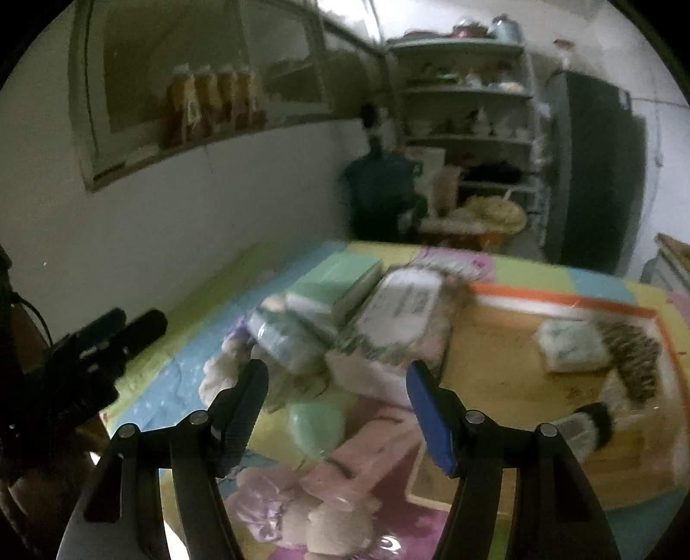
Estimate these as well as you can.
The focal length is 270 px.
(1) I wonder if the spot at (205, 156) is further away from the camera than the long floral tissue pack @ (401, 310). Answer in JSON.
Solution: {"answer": true}
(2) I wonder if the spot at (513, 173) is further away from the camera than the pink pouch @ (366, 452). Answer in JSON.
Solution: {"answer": true}
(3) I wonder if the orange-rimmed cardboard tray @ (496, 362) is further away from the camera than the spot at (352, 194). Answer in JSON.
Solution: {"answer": false}
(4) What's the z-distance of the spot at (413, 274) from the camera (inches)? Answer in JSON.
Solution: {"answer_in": 10.2}
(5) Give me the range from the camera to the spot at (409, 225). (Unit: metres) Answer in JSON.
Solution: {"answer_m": 0.969}
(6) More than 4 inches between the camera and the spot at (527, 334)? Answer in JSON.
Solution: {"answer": true}
